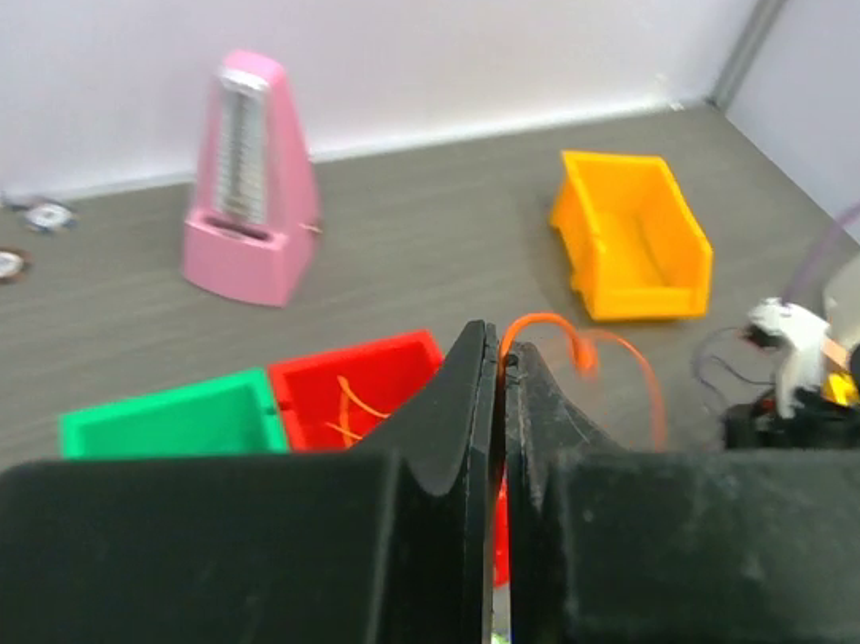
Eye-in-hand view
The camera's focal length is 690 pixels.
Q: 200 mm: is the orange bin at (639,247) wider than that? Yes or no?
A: No.
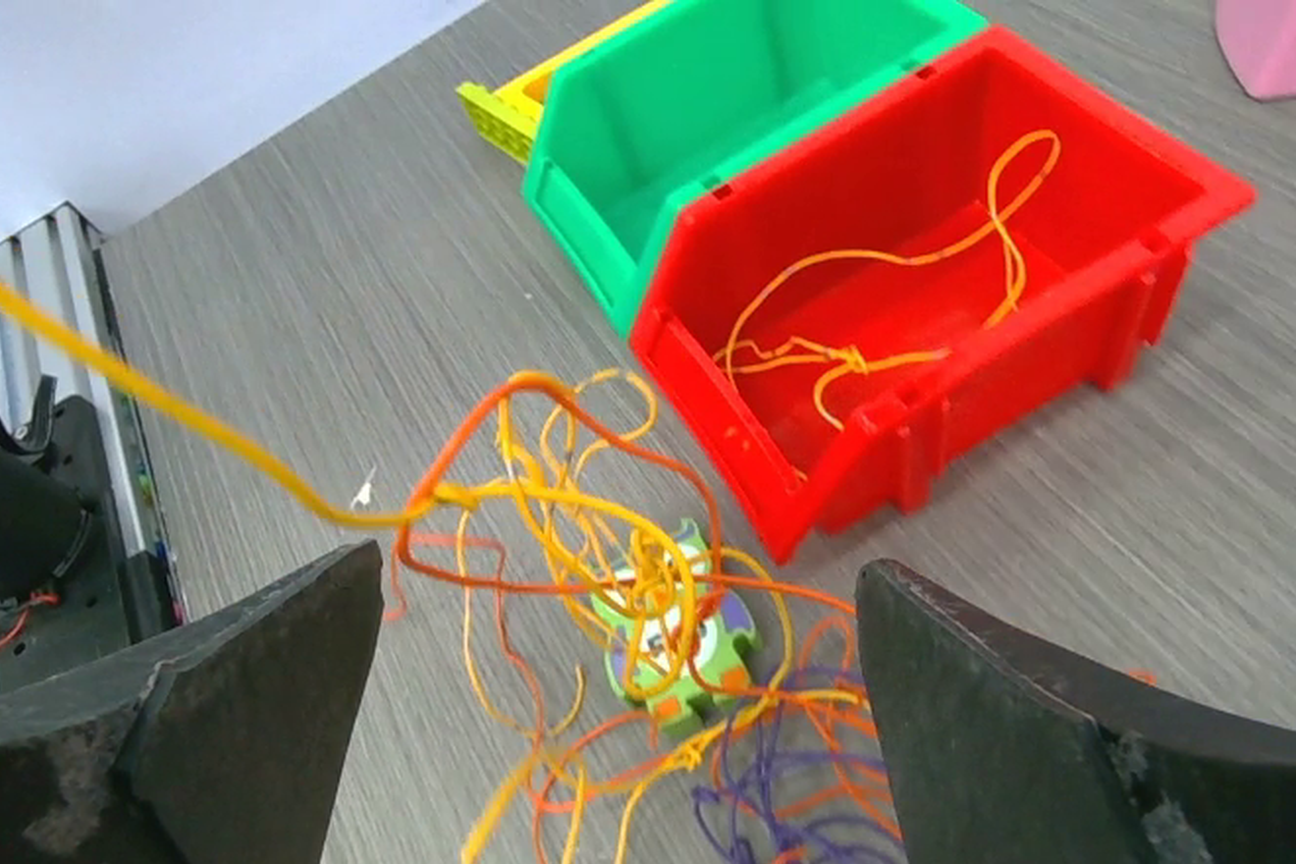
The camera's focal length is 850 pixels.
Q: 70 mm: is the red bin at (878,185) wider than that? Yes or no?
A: Yes.
